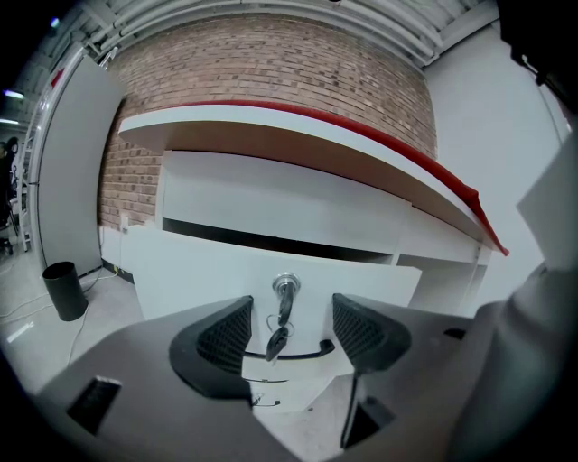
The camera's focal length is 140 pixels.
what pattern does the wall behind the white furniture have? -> It has a brick pattern with rows of reddish-brown bricks and lighter joints.
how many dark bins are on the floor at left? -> Just one
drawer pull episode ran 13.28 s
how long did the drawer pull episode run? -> 13.28 s
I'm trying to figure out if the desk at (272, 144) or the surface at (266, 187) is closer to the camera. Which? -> the desk at (272, 144)
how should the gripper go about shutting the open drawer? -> Push its front panel in slowly and evenly, making sure the fingers don't snag on the handle.
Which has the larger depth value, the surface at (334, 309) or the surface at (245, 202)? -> the surface at (245, 202)
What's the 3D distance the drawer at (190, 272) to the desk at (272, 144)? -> about 11.6 centimetres
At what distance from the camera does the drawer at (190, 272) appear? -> about 8.9 centimetres
